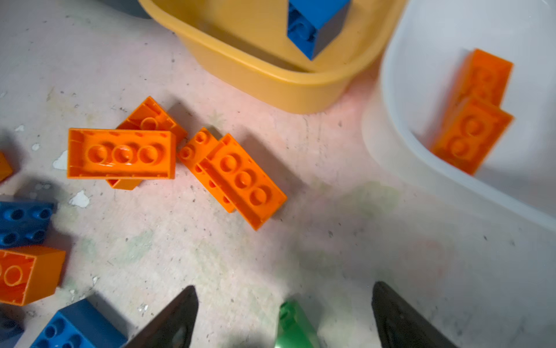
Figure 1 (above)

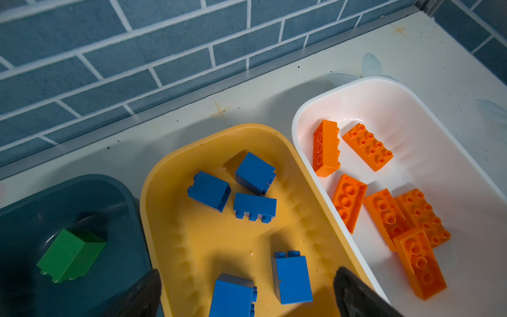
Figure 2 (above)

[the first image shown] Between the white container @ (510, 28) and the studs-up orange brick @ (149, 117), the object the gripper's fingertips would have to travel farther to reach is the white container.
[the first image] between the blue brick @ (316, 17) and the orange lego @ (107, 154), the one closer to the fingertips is the orange lego.
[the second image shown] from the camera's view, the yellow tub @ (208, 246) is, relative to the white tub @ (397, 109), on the left.
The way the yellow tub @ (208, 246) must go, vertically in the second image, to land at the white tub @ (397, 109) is up.
